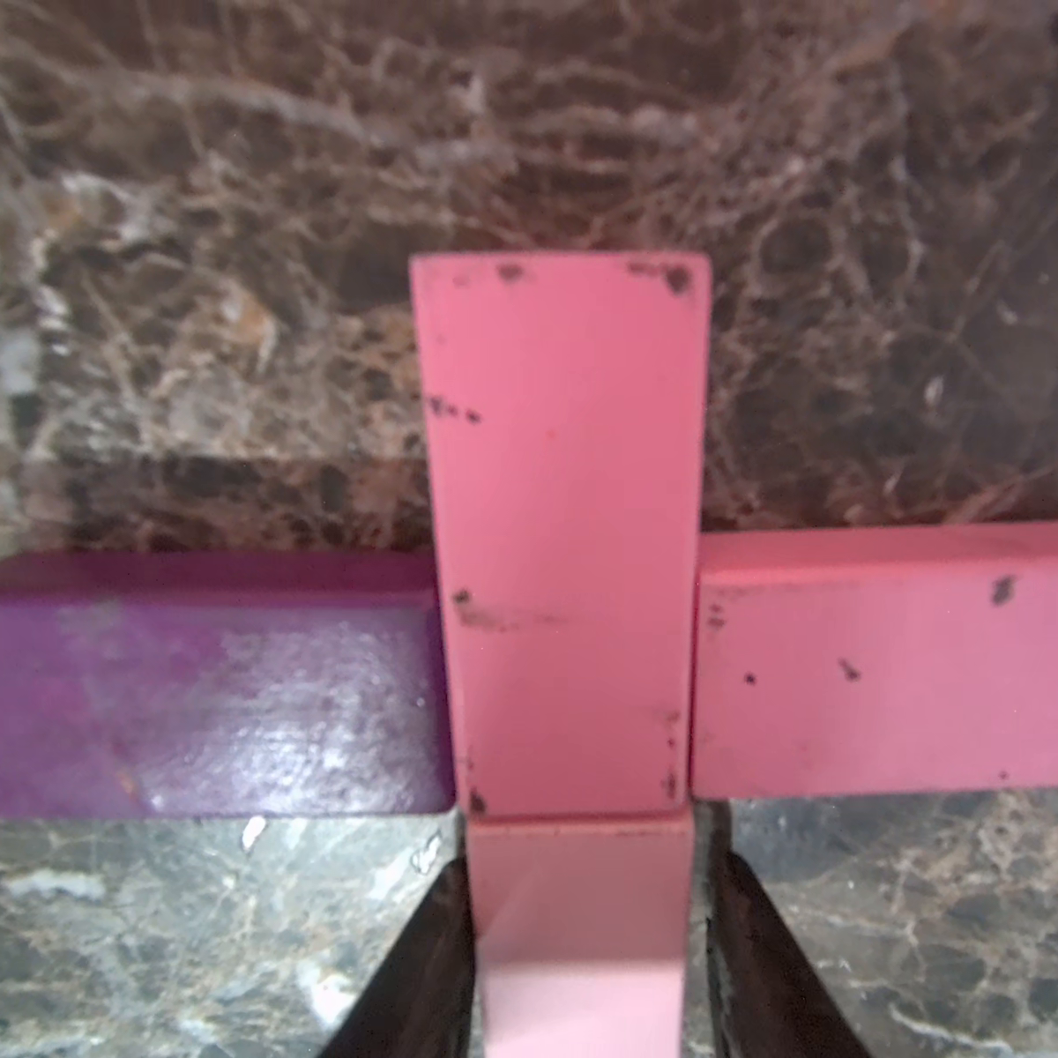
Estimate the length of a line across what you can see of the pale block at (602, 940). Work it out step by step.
Physical size: about 2.9 cm
Edges: (477, 947), (687, 936)
Apparent size = sqrt((687 - 477)^2 + (947 - 936)^2) = 210 px
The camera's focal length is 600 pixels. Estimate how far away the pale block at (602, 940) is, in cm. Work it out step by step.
Depth = focal length * physical size / apparent size = 600 * 2.9 / 210 = 8.3 cm
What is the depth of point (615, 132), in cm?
6.6
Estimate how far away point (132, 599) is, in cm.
6.7
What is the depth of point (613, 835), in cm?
7.6
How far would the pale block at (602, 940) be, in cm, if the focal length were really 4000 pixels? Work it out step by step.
Depth = focal length * physical size / apparent size = 4000 * 2.9 / 210 = 55.2 cm
